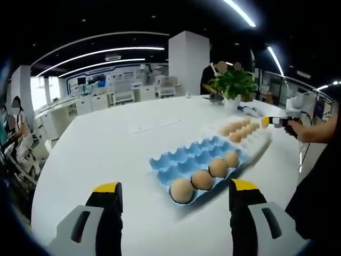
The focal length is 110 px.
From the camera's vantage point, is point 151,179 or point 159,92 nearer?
point 151,179

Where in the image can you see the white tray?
(259, 140)

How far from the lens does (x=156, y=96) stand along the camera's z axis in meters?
2.762

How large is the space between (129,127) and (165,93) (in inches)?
97.00

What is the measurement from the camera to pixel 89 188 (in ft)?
0.624

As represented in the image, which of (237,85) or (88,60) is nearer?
(237,85)

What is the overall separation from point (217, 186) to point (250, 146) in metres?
0.191

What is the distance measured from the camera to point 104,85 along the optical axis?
269.0 cm

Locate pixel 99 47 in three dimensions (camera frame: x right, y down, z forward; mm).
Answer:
(-2948, -3244, 2826)

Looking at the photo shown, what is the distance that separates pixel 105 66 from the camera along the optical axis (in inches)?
186.00

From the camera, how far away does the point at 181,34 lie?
8.417 feet

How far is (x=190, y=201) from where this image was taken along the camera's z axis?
0.556 feet

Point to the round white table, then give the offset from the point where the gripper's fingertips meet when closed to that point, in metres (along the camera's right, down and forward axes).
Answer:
(107,144), offset (-0.248, 0.003, 0.247)

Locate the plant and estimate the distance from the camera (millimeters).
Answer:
(233, 84), 667 millimeters

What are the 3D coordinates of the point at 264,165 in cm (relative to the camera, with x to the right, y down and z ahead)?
(27.9, 11.0, 25.2)

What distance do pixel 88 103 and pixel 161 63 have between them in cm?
529.3

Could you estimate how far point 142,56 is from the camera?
522.1 cm

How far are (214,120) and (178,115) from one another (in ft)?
0.667

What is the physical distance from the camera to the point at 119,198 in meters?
0.081

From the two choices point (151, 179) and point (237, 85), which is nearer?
point (151, 179)

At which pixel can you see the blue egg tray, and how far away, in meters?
(186, 155), 0.291 meters
